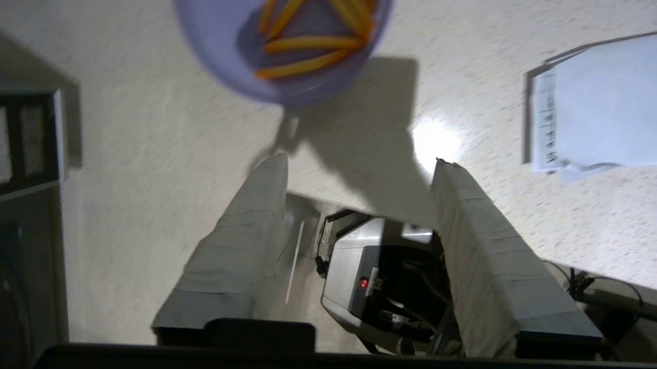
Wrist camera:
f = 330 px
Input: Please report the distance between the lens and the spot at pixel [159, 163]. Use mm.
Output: 363
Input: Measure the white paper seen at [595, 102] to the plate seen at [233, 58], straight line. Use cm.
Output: 32.5
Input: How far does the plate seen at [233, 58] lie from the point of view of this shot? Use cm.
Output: 32.1
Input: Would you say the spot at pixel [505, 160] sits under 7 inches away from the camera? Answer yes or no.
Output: no
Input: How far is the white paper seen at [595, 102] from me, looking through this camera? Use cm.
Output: 27.6
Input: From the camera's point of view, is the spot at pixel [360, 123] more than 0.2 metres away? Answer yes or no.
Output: yes
